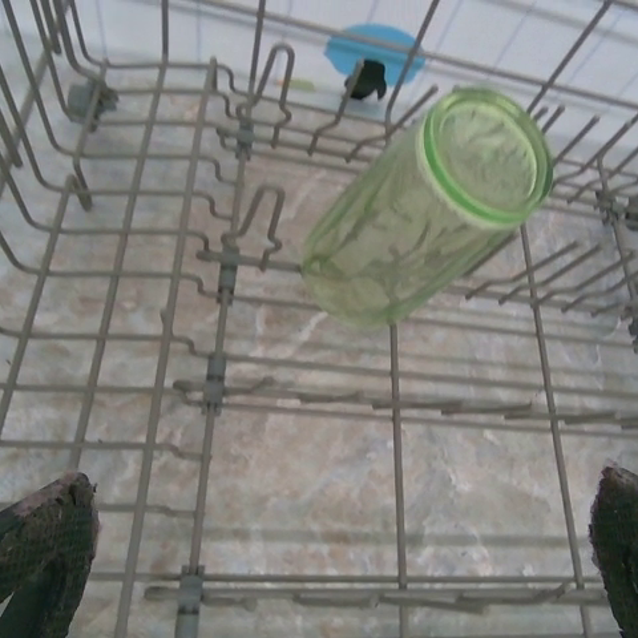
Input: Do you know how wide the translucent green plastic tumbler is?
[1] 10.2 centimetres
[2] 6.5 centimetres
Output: 2
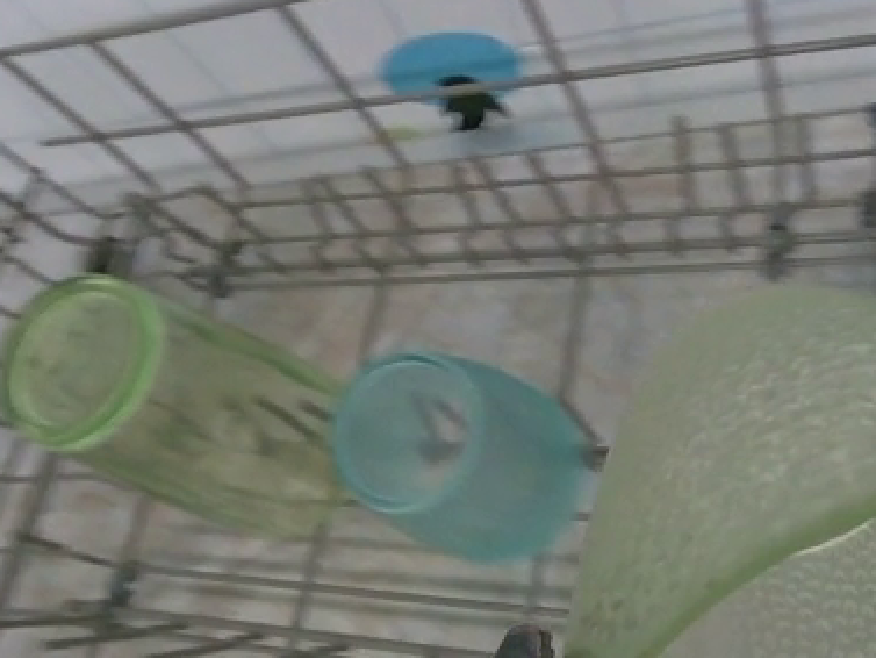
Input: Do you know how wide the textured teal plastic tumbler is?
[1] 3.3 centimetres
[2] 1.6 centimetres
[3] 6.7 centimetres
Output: 3
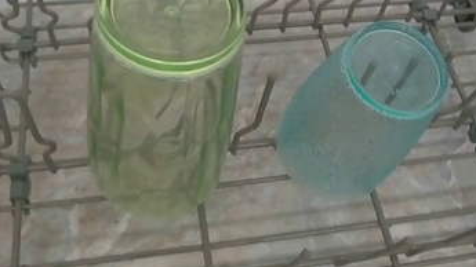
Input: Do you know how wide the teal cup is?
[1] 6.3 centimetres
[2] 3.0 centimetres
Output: 1
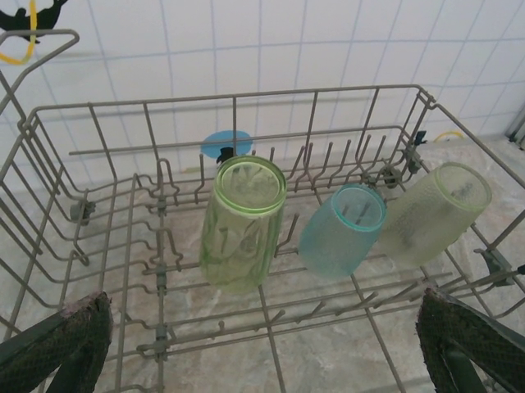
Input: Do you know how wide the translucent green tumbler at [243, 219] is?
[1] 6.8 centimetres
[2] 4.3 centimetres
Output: 1
